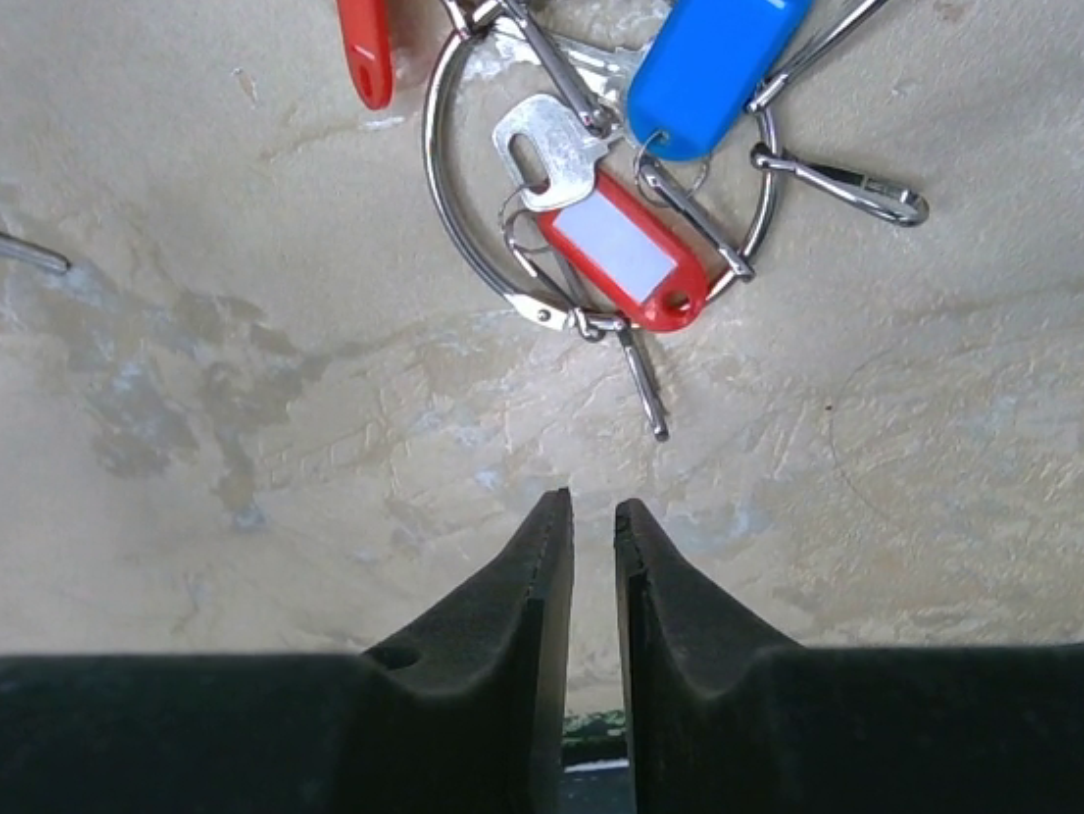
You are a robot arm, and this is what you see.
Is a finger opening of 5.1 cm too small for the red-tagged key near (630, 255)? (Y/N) N
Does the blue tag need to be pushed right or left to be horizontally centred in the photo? left
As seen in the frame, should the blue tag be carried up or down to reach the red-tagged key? down
